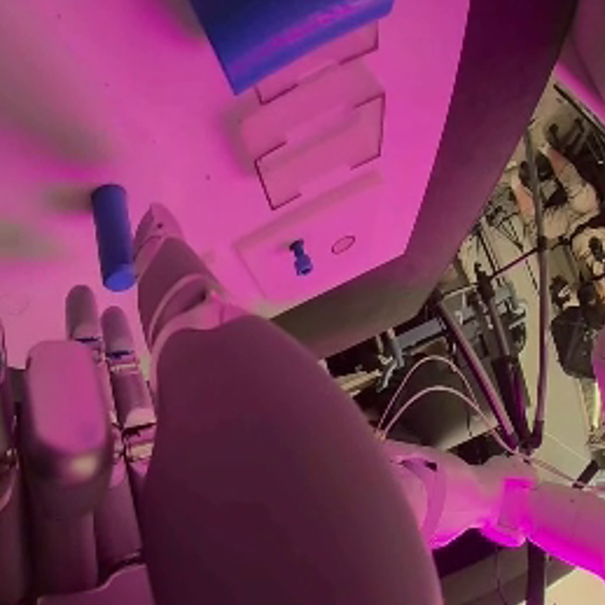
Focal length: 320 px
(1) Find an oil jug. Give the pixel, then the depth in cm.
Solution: I can't find the oil jug in this picture.
